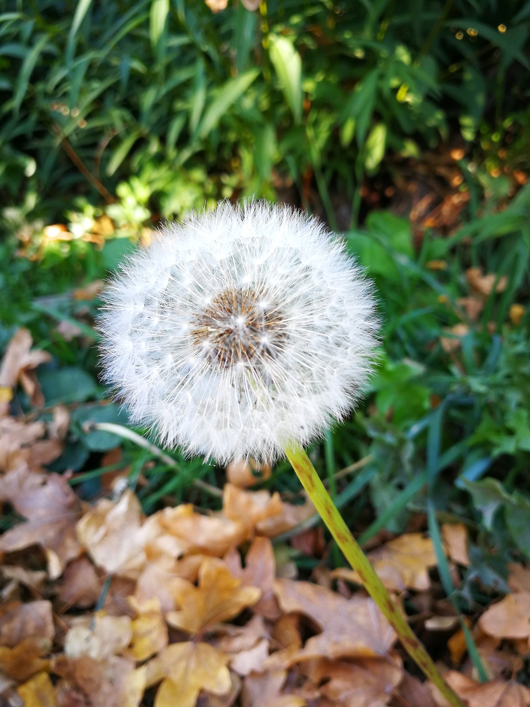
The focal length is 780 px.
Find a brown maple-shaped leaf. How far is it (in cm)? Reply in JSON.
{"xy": [336, 621], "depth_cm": 27.7}
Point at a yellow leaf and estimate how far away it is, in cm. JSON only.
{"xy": [147, 629], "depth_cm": 28.0}
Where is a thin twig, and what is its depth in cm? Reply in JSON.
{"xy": [86, 171], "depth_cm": 58.1}
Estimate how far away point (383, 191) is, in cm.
55.3
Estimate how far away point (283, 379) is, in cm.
21.8
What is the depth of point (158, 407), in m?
0.226
